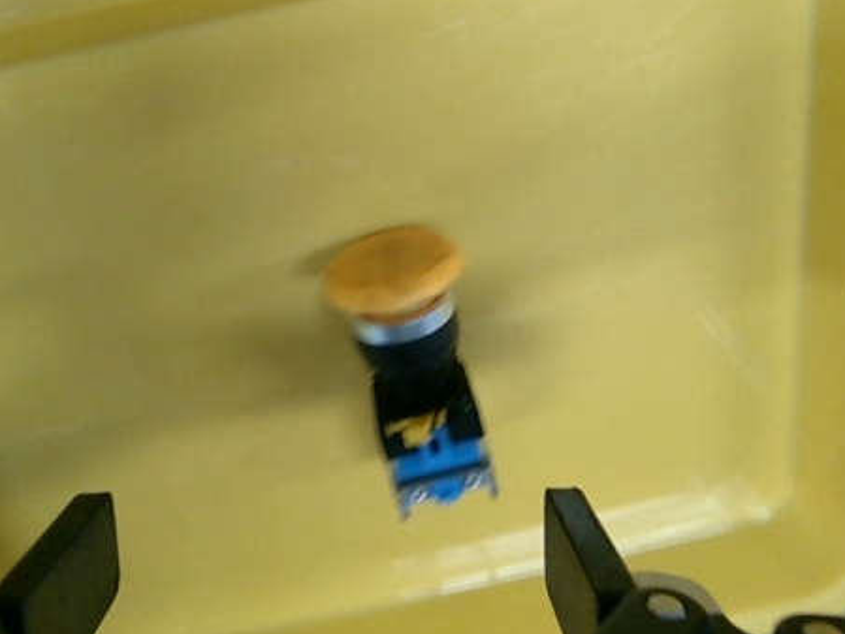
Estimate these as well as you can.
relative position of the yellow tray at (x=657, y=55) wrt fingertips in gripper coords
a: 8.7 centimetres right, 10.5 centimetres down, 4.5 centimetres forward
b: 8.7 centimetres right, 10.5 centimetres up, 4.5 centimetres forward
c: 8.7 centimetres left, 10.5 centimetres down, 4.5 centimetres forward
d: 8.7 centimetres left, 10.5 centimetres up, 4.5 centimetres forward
b: 8.7 centimetres right, 10.5 centimetres up, 4.5 centimetres forward
